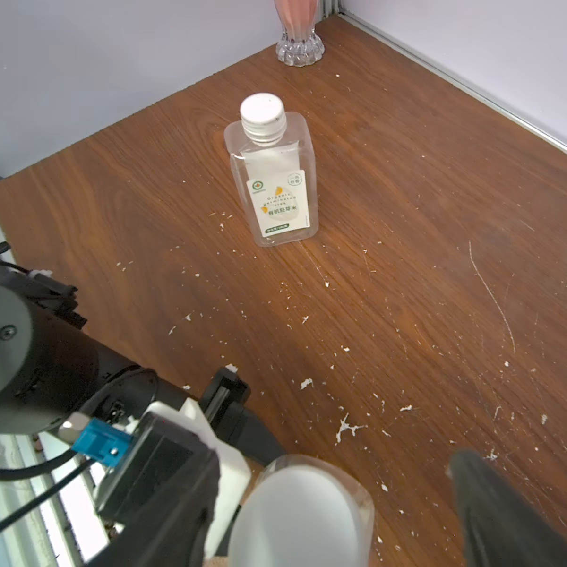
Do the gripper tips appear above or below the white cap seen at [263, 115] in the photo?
In the photo, the gripper tips are below the white cap seen at [263, 115].
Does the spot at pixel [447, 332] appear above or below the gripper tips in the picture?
The spot at pixel [447, 332] appears above the gripper tips in the picture.
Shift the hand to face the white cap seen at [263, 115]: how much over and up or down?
Approximately 55 millimeters to the left and 89 millimeters up.
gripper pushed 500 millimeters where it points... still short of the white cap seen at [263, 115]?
No.
